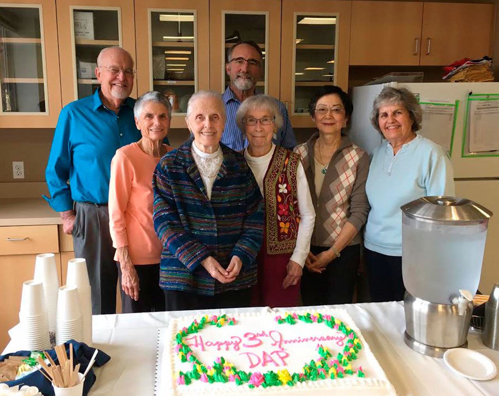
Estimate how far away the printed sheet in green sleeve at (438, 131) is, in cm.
222.1
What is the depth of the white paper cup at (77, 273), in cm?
108.0
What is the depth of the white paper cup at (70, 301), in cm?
102.6
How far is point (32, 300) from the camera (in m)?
1.00
